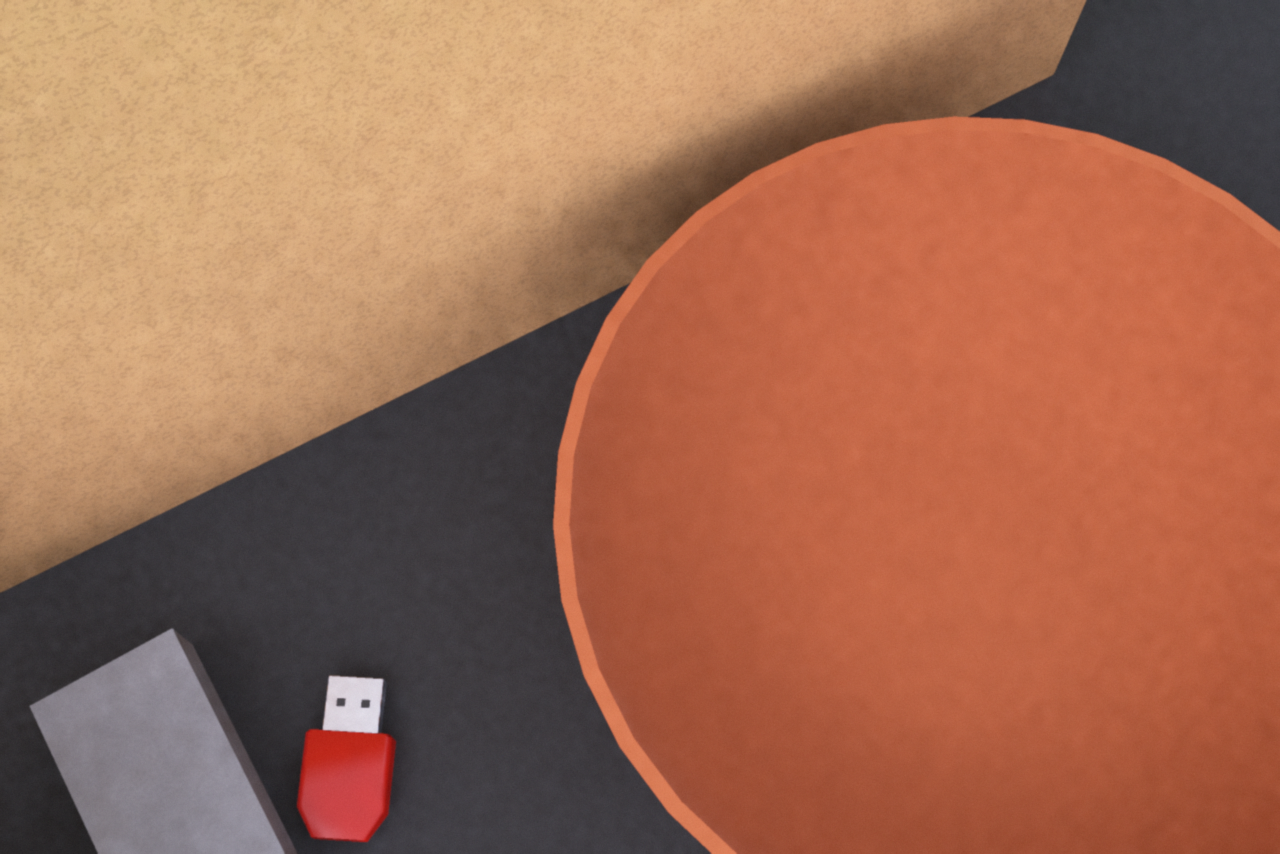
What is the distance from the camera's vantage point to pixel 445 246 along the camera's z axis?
33.6 cm

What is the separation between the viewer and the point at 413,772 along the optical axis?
365mm

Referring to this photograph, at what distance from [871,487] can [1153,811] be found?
91 millimetres

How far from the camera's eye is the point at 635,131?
0.333 metres

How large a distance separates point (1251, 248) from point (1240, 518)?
5.9cm

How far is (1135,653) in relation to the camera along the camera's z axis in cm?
36.7

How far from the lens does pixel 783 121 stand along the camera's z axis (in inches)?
14.33

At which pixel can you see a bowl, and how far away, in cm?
[941,504], 37.9 cm

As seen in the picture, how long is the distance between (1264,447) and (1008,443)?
5.5 cm

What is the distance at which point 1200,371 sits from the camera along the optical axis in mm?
367

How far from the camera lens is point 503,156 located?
31.6 cm

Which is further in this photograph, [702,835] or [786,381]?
[786,381]

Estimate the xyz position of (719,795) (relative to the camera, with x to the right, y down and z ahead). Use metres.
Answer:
(0.015, 0.072, 0.331)

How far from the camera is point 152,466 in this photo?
14.13 inches

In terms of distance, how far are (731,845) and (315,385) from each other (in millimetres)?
133

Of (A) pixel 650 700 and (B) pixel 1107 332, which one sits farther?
(B) pixel 1107 332

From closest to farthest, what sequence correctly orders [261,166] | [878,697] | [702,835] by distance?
[261,166] → [702,835] → [878,697]

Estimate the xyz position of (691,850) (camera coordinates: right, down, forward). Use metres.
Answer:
(0.011, 0.090, 0.359)
